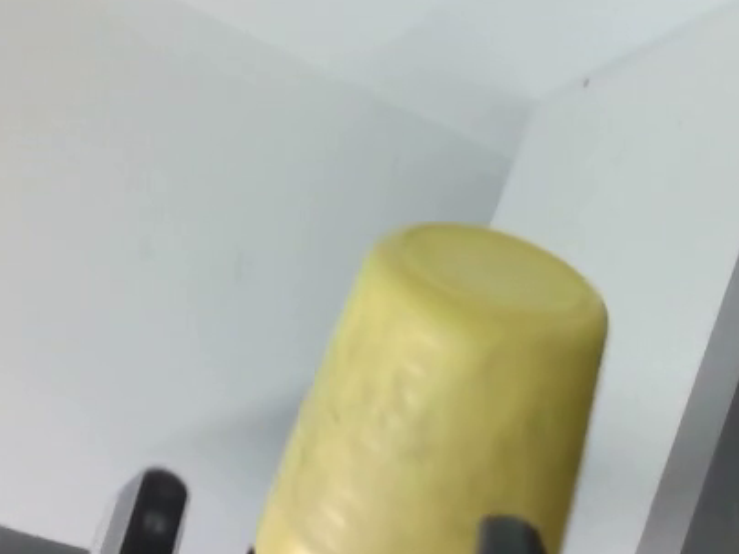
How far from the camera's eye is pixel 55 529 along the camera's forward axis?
1.256 metres

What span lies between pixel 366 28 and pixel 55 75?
1.150 feet

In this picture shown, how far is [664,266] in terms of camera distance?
87.6 cm

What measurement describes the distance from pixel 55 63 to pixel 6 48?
5.2 centimetres

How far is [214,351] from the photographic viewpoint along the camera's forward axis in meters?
1.297

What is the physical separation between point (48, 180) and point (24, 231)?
0.062 m

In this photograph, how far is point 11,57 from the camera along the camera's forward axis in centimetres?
122.1

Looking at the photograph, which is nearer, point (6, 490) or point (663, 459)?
point (663, 459)

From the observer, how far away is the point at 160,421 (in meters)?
1.283

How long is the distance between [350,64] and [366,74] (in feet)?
0.074

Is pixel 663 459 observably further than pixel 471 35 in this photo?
No

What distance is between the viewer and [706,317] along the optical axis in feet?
2.591

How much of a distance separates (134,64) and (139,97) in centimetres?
3.7

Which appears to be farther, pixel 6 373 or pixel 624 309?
pixel 6 373

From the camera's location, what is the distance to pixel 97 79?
124.7 cm

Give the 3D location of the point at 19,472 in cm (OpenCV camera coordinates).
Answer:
(-39.0, 21.9, 124.2)

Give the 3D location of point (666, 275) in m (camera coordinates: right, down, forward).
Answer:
(0.235, -0.001, 0.871)

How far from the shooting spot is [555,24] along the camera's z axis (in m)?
1.016

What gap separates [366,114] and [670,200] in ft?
1.682

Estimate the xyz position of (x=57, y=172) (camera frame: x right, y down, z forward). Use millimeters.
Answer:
(-346, -116, 1239)

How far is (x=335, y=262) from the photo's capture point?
1334 millimetres
